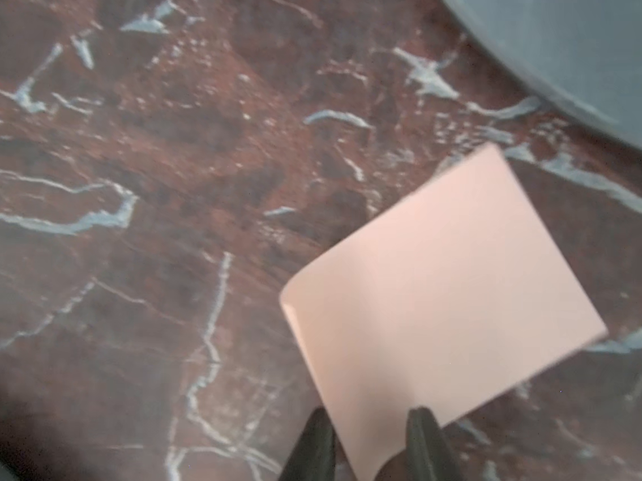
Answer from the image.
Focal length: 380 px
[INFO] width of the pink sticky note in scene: 2.7 inches
